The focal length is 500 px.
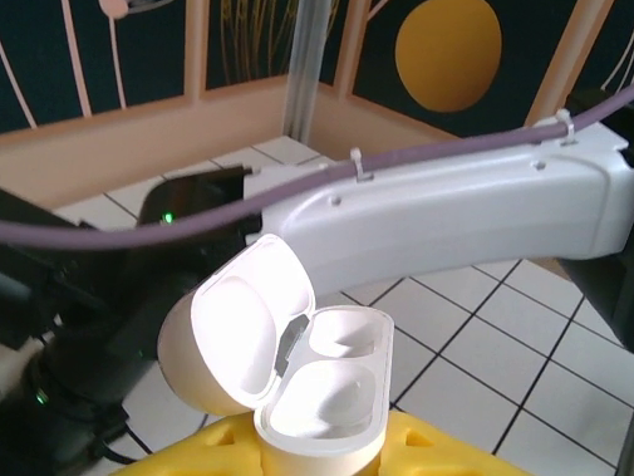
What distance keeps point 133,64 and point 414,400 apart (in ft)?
1.830

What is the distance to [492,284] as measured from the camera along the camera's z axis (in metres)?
0.695

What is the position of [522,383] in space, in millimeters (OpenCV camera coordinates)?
(228, 162, 546)

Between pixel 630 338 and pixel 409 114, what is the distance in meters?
0.674

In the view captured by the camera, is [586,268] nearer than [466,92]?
Yes

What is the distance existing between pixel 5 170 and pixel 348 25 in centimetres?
59.6

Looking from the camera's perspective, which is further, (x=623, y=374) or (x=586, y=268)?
(x=623, y=374)

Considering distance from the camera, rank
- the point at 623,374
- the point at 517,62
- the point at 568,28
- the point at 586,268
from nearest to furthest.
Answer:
the point at 586,268 → the point at 623,374 → the point at 568,28 → the point at 517,62

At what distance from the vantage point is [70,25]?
585 mm

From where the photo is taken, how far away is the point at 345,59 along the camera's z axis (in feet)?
2.995

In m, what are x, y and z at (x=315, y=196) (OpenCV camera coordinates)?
(-0.001, -0.019, 0.231)

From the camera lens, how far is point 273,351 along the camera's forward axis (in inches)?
3.58

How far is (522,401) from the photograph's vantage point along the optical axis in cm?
52.5

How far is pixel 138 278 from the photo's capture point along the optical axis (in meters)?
0.226

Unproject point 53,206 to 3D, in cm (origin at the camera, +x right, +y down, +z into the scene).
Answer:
(-36.0, -4.3, 67.0)

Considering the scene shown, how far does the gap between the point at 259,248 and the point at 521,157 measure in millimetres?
172

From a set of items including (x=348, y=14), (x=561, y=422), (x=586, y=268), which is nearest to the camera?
(x=586, y=268)

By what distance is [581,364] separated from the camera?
23.17 inches

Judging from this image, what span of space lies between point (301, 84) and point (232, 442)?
3.089 feet

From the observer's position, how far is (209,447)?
7.3 cm

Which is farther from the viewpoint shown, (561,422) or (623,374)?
(623,374)

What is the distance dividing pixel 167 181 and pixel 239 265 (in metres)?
0.184

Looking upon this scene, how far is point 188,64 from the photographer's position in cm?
75.0
